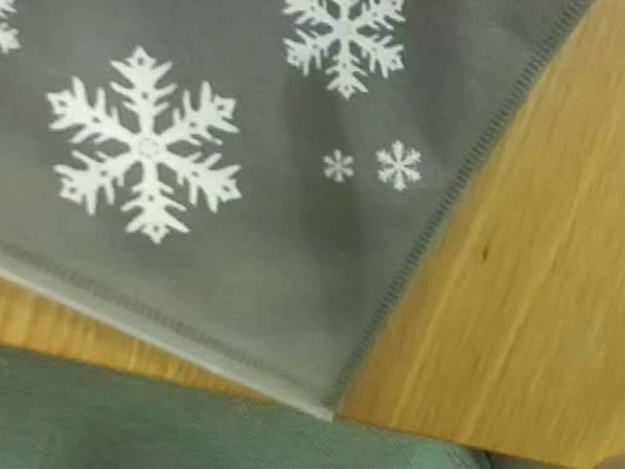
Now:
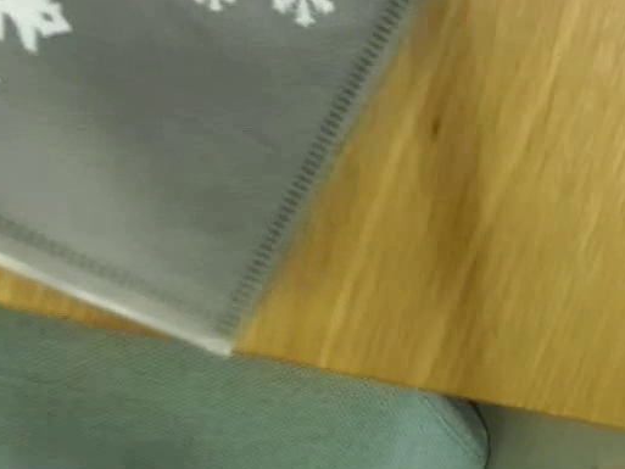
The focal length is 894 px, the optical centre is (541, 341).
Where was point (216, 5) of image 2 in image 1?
[339, 177]
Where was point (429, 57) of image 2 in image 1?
[484, 206]
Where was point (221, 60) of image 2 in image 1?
[340, 214]
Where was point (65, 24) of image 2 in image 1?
[237, 193]
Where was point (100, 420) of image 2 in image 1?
[155, 448]
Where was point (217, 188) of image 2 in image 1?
[330, 302]
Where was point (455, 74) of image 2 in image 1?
[502, 218]
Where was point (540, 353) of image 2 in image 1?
[555, 420]
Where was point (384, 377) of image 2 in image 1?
[438, 436]
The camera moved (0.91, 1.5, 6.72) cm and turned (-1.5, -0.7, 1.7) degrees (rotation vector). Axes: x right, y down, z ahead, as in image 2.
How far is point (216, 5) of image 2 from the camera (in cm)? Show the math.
Same point in image 1: (339, 177)
Lens distortion: small
With the camera's turn undone = (339, 177) rotated by (1.5, 0.7, -1.7) degrees = (344, 159)
Parallax in y = 159 - 5 = 154 px
Pixels from centre = 159 - 341 = -182 px
Depth = (focal length * move down - pixels from centre * move ahead) / parallax = (894 * 1.5 - (-182) * 6.72) / 154 = (1341 - (-1223.04)) / 154 = 2564.04 / 154 = 16.6 cm
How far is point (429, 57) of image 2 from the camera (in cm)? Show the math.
Same point in image 1: (484, 206)
Lens distortion: small
With the camera's turn undone = (484, 206) rotated by (1.5, 0.7, -1.7) degrees = (490, 184)
Parallax in y = 184 - 57 = 127 px
Pixels from centre = 184 - 341 = -157 px
Depth = (focal length * move down - pixels from centre * move ahead) / parallax = (894 * 1.5 - (-157) * 6.72) / 127 = (1341 - (-1055.04)) / 127 = 2396.04 / 127 = 18.9 cm
